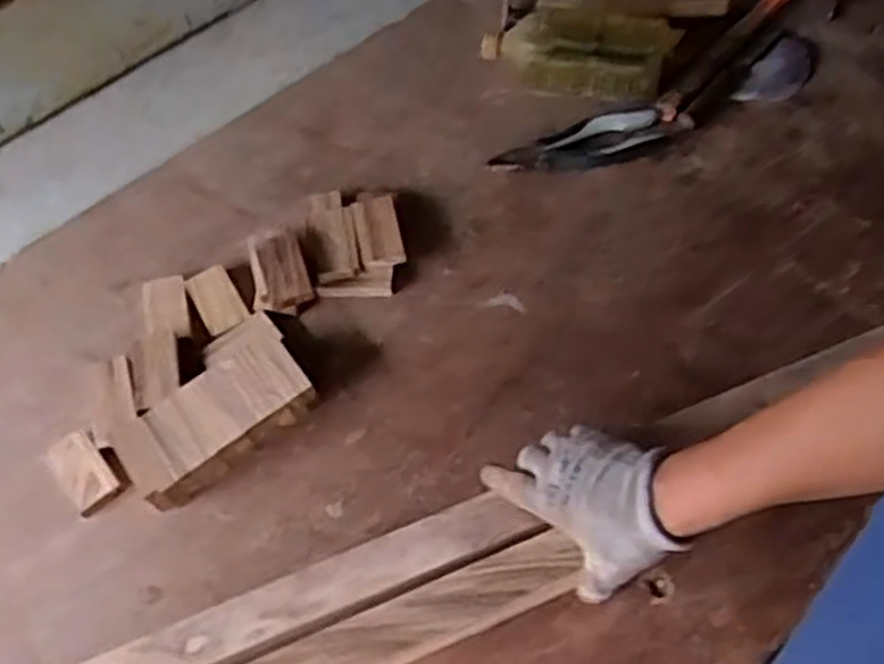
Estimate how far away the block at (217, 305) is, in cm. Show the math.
Edge pixels: (201, 271), (232, 328)
Physical size parallel to the image plane: about 6.9 cm
Size in pixels = sqrt((232 - 201)^2 + (328 - 271)^2) = 65 px
Focal length: about 880 px
Distance from the camera = focal length * physical size / size in pixels = 880 * 6.9 / 65 = 93.4 cm
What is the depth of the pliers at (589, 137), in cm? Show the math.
Edge pixels: (492, 169), (690, 115)
Physical size parallel to the image plane: about 23.0 cm
Size in pixels = sqrt((690 - 492)^2 + (169 - 115)^2) = 205 px
Distance from the camera = focal length * physical size / size in pixels = 880 * 23.0 / 205 = 98.7 cm
